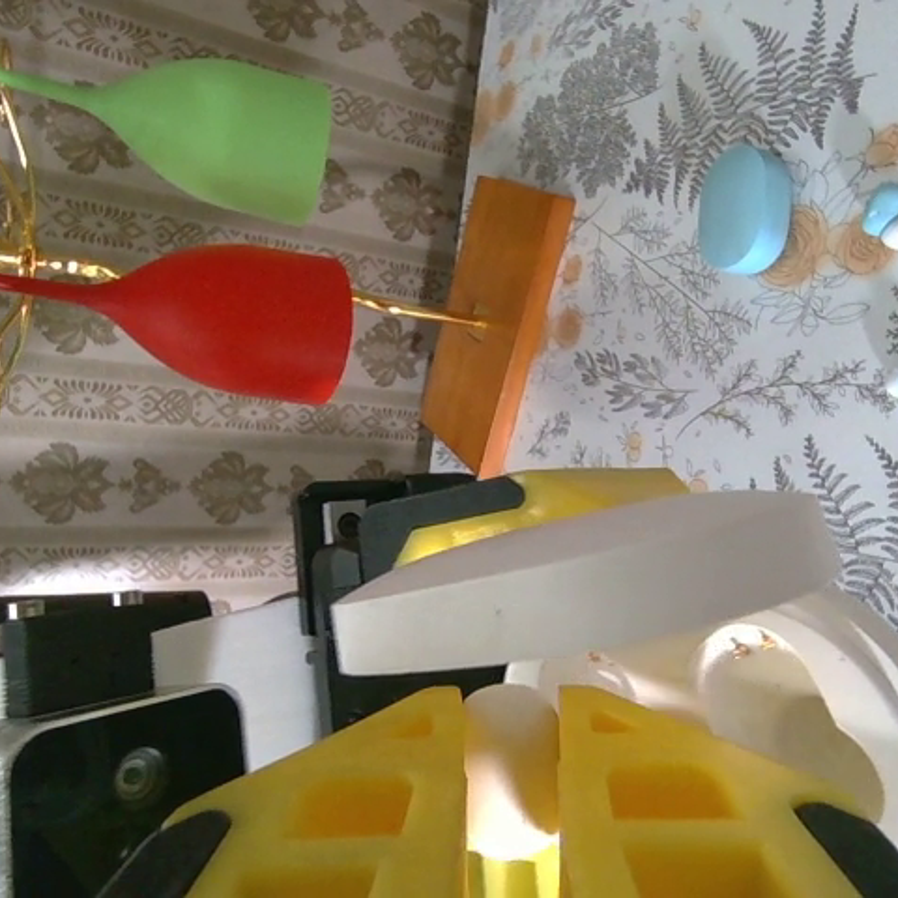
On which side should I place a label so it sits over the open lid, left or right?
Right
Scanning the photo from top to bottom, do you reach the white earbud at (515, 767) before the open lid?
No
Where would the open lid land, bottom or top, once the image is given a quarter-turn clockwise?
Bottom
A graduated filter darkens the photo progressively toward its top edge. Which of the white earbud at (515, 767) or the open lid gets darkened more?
The open lid
